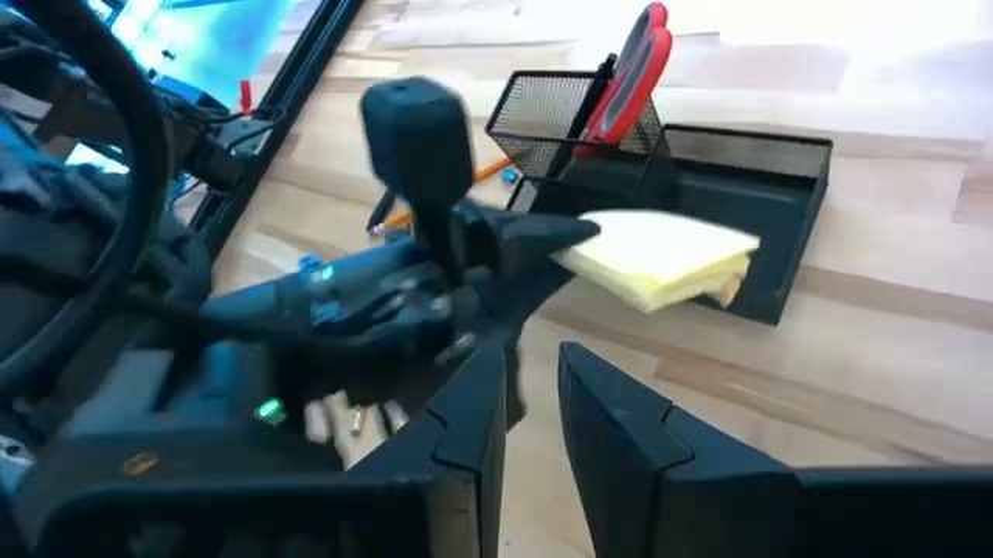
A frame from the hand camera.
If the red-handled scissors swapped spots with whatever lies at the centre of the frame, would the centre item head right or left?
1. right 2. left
1
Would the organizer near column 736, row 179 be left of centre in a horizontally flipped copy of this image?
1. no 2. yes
2
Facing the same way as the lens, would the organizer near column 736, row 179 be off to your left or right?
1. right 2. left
1
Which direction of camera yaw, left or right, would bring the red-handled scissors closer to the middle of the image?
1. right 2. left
1
